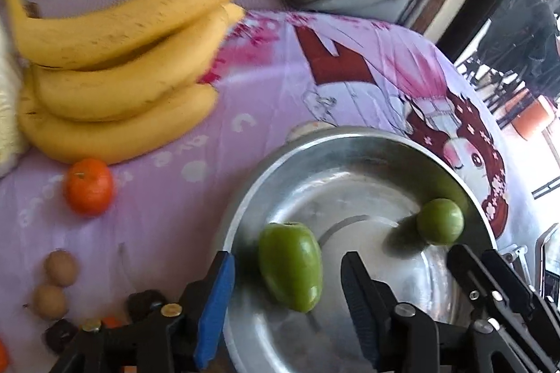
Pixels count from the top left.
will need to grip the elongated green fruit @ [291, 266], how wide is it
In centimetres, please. The true width of the elongated green fruit @ [291, 266] is 3.6 cm.
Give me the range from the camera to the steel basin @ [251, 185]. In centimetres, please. Measured from the camera, the steel basin @ [251, 185] is 16.6 cm away.
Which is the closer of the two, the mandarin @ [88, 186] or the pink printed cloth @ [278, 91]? Checking the mandarin @ [88, 186] against the pink printed cloth @ [278, 91], the one with less depth is the mandarin.
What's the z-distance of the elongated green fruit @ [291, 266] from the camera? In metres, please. Looking through the camera, the elongated green fruit @ [291, 266] is about 0.146 m away.
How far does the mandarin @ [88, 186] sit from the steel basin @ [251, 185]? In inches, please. Going straight from the steel basin @ [251, 185] to the mandarin @ [88, 186] covers 4.3 in.
